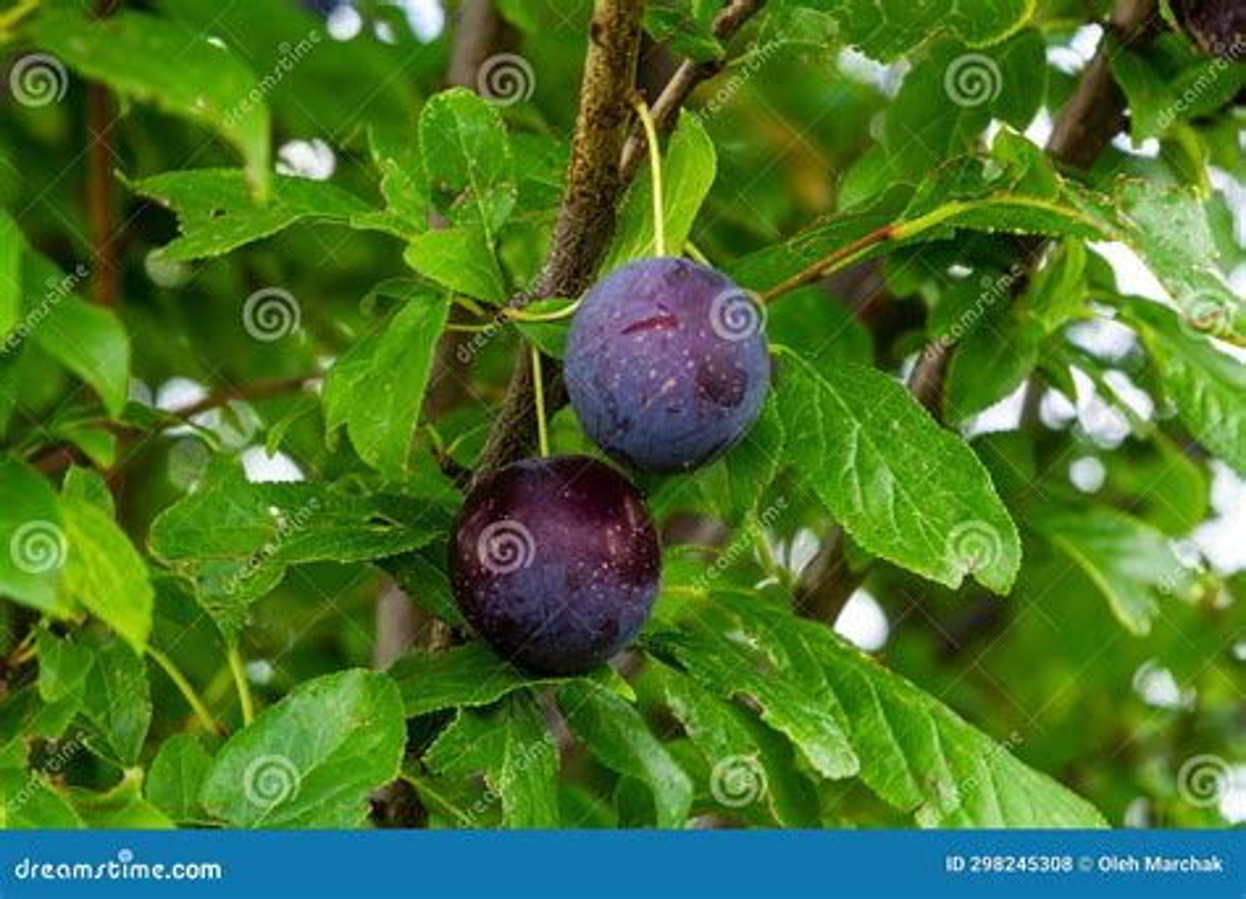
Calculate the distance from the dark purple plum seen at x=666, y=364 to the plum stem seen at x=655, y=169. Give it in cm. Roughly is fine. 3
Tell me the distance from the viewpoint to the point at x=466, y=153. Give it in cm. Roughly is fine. 48
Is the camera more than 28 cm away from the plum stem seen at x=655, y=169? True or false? true
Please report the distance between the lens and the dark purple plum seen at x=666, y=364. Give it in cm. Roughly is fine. 44
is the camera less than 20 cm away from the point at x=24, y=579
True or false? false
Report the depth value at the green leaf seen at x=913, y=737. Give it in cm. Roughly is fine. 50
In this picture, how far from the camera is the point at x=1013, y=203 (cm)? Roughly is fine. 48
